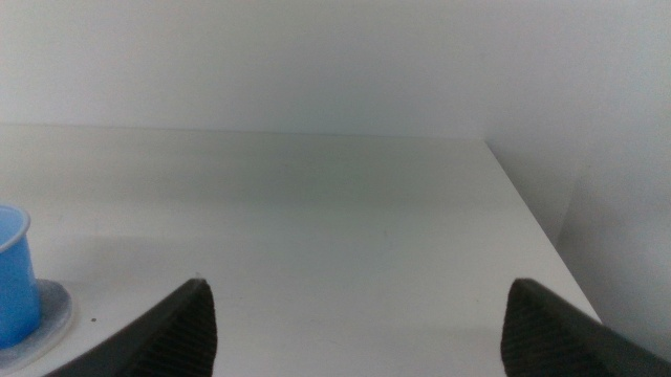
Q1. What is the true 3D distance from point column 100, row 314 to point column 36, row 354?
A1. 4.6 centimeters.

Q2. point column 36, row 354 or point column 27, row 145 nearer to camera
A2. Point column 36, row 354.

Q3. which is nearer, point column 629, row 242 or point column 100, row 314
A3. Point column 100, row 314.

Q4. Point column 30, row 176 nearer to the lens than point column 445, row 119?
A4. Yep.

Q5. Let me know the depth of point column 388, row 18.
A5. 57.3 centimeters.

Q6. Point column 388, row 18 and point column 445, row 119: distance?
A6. 15.7 centimeters.

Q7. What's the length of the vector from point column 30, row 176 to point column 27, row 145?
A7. 9.5 centimeters.

